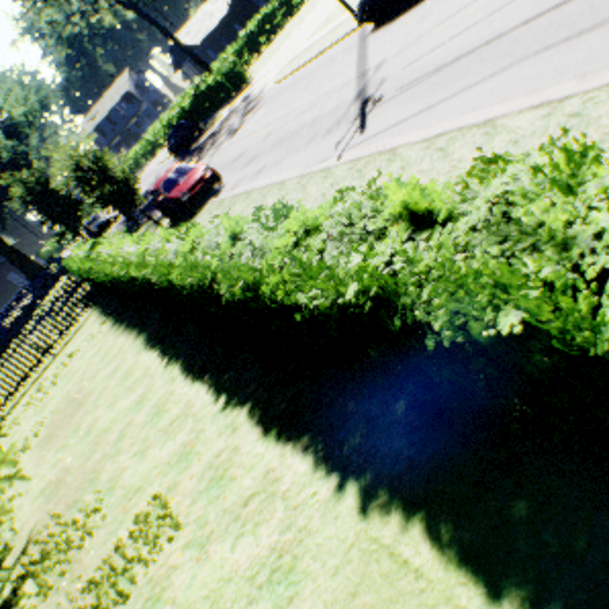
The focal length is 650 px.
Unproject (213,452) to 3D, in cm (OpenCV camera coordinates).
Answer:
(-122, 201, 915)

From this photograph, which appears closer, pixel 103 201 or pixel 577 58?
pixel 577 58

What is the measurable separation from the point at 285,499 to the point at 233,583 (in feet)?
3.05

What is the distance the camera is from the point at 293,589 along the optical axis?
19.4 feet

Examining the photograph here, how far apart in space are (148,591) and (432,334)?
5.63 m

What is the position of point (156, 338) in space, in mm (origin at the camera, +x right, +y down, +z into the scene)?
(-3567, 773, 16186)

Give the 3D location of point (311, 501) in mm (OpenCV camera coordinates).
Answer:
(87, 1931, 6563)

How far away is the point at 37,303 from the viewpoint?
5257 cm

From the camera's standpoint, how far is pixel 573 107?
7408 millimetres

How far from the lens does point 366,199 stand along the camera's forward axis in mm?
5488

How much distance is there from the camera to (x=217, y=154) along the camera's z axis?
31.9m

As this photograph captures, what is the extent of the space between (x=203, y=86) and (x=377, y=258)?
157 feet

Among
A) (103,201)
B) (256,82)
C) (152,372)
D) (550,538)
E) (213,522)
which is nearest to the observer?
(550,538)

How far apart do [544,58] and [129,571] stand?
912cm

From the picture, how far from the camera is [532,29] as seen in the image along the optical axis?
10374 millimetres

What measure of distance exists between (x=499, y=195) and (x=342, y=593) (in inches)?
137

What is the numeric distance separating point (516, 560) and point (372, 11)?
20540mm

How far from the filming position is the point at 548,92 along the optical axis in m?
8.43

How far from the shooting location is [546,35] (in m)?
9.74

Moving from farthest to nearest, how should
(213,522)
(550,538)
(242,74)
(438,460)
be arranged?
(242,74), (213,522), (438,460), (550,538)

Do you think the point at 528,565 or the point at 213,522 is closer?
the point at 528,565

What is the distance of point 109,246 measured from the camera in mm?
20624

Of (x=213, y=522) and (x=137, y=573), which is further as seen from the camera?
(x=137, y=573)
